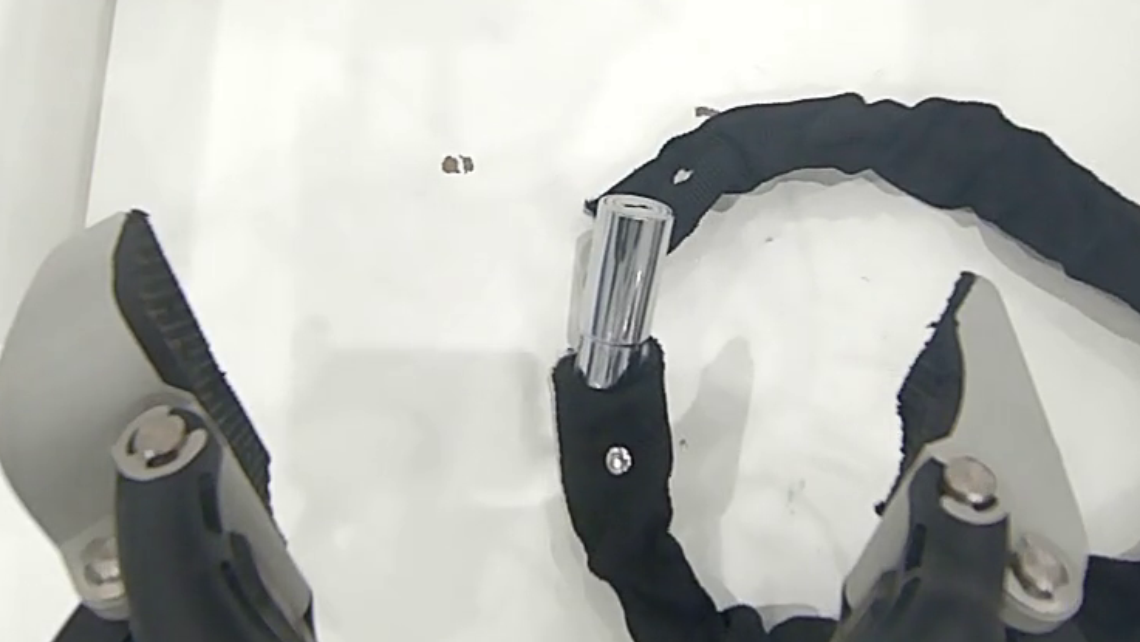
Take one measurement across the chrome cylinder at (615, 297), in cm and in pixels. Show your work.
True size ≈ 4.8 cm
Endpoints: (596, 386), (638, 196)
Size in the image = sqrt((638 - 596)^2 + (386 - 196)^2) = 195 px
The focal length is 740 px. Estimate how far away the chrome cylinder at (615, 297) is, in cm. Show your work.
Depth = focal length * true size / size in the image = 740 * 4.8 / 195 = 18.2 cm
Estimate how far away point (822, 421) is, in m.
0.211
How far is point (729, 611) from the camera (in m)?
0.183
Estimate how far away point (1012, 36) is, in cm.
24.3
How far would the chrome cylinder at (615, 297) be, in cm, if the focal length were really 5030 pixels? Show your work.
Depth = focal length * true size / size in the image = 5030 * 4.8 / 195 = 123.8 cm
